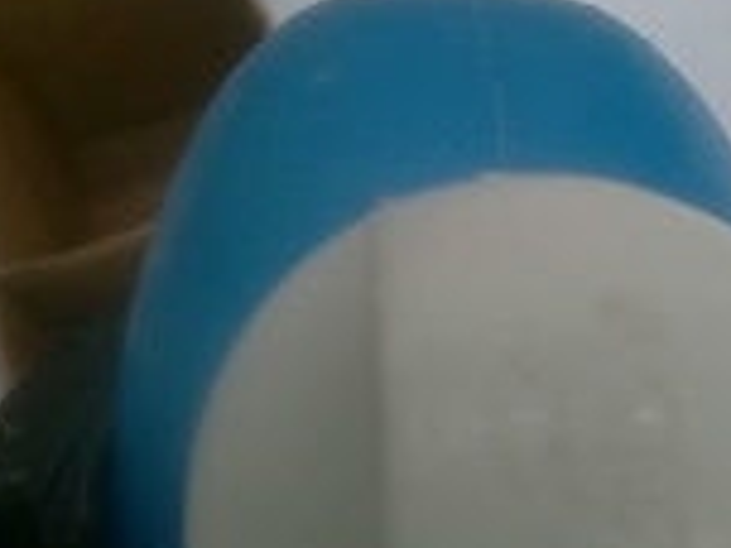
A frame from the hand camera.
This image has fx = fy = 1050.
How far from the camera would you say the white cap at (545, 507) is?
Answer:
5.4 centimetres
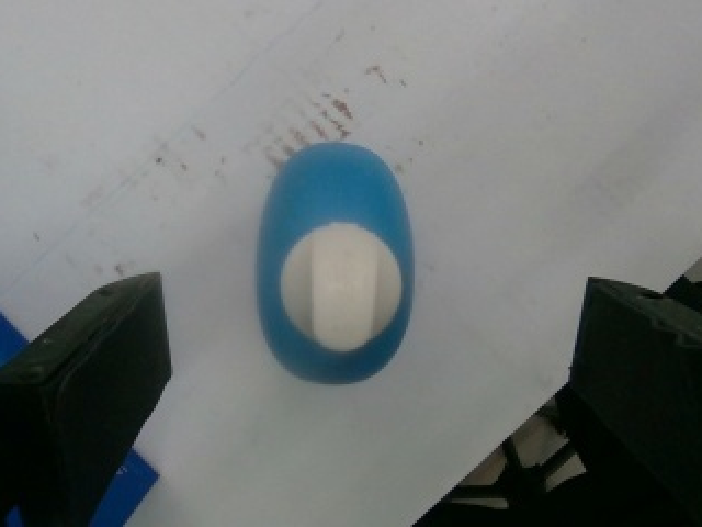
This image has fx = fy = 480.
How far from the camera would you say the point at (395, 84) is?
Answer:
31.9 centimetres
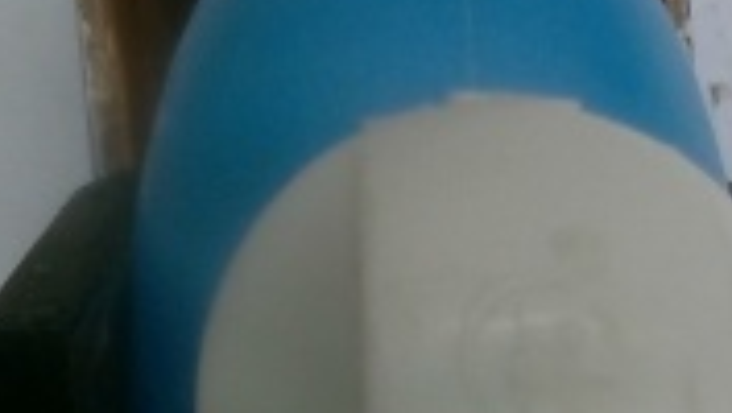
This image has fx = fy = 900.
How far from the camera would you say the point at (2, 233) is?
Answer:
31.6 centimetres
